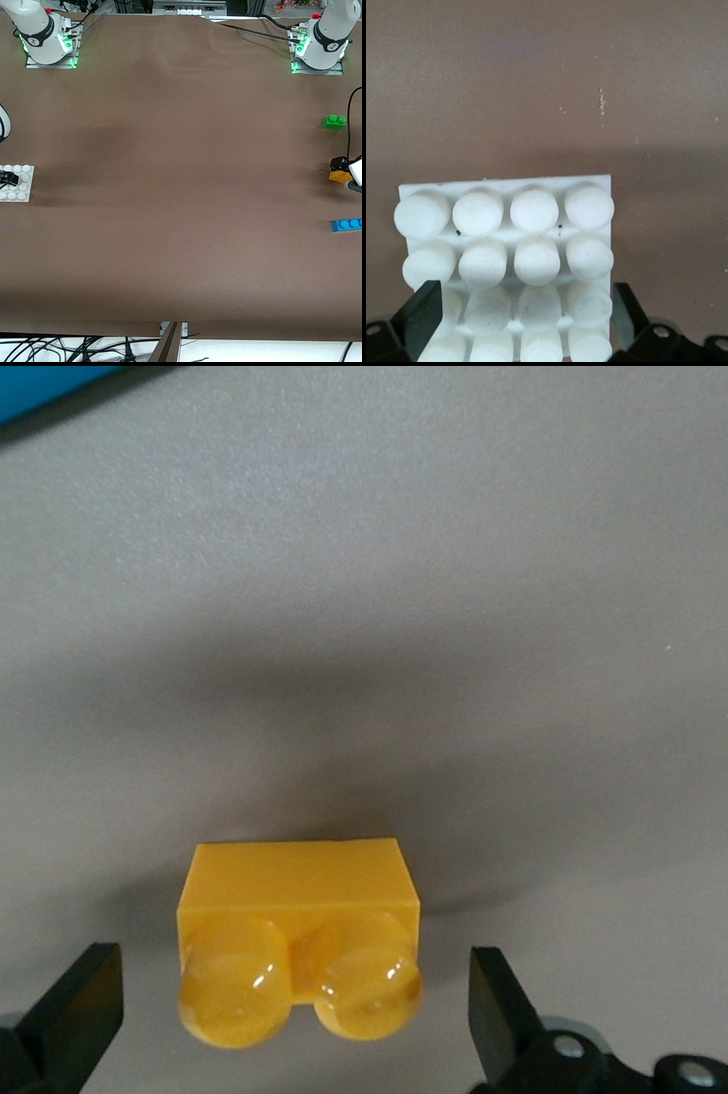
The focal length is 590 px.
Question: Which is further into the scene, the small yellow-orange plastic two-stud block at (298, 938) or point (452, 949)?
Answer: point (452, 949)

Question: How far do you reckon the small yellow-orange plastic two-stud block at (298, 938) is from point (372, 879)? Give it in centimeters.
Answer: 2.6 cm

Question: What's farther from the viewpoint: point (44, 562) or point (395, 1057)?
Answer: point (395, 1057)

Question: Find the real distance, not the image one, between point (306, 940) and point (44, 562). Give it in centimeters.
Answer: 12.1 cm

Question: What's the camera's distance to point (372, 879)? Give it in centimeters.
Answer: 16.2 cm

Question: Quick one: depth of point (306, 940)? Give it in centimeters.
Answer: 14.9 cm

